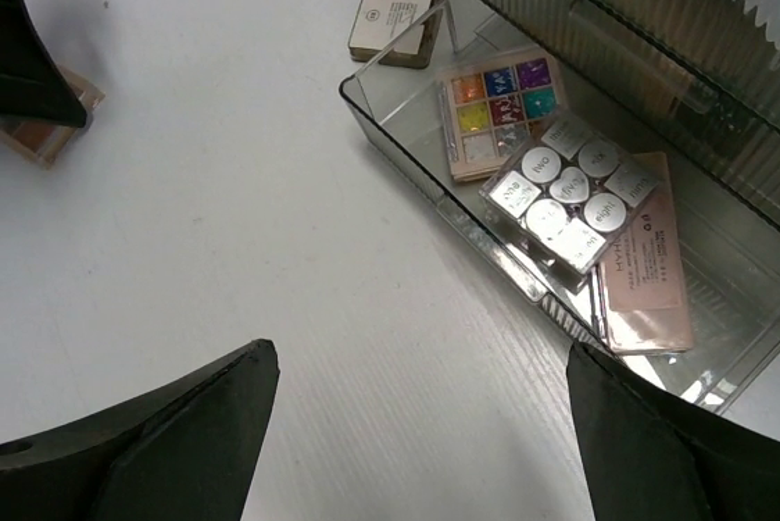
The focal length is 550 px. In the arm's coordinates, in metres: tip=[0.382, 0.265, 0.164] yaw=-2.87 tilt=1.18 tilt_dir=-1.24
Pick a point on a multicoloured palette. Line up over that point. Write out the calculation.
Multicoloured palette: at (494, 99)
Going straight down, the gripper lands at: (469, 405)
Gap right in the image ≈ 0.017 m
Gap up in the image ≈ 0.172 m
Image right, in the arm's axes = (cos(yaw), sin(yaw)) = (cos(-2.87), sin(-2.87)) = (-0.963, -0.268)
Image up, in the arm's axes = (-sin(yaw), cos(yaw)) = (0.268, -0.963)
Move = gap right × image right + gap up × image up = 0.017 × (-0.963, -0.268) + 0.172 × (0.268, -0.963) = (0.030, -0.170) m
Goal = tip + move = (0.382, 0.265) + (0.030, -0.170) = (0.412, 0.095) m
Distance to move = √(0.030² + (-0.170)²) = 0.173 m
Lined up before moving (within 0.02 m)? 0.173 ≥ 0.02, so no
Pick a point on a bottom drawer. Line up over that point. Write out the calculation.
Bottom drawer: at (757, 286)
Going straight down, the gripper lands at: (469, 405)
Gap right in the image ≈ 0.150 m
Gap up in the image ≈ 0.060 m
Image right, in the arm's axes = (cos(yaw), sin(yaw)) = (cos(-2.87), sin(-2.87)) = (-0.963, -0.268)
Image up, in the arm's axes = (-sin(yaw), cos(yaw)) = (0.268, -0.963)
Move = gap right × image right + gap up × image up = 0.150 × (-0.963, -0.268) + 0.060 × (0.268, -0.963) = (-0.128, -0.098) m
Goal = tip + move = (0.382, 0.265) + (-0.128, -0.098) = (0.254, 0.167) m
Distance to move = √((-0.128)² + (-0.098)²) = 0.161 m
Lined up before moving (within 0.02 m)? 0.161 ≥ 0.02, so no
